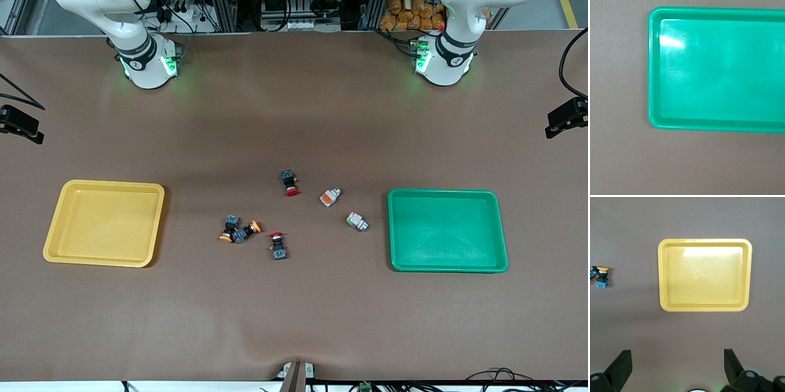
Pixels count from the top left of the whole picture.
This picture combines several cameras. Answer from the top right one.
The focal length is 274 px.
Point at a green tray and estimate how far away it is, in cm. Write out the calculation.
Location: (731, 69)
Edges: (729, 131), (732, 9)
Size in the image = √((732 − 729)² + (131 − 9)²) = 122 px
Real size ≈ 25.0 cm
Distance from the camera = focal length × real size ÷ size in the image = 274 × 25.0 ÷ 122 = 56.1 cm
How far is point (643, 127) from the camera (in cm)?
62.0
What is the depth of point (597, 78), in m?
0.599
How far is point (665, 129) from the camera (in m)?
0.602
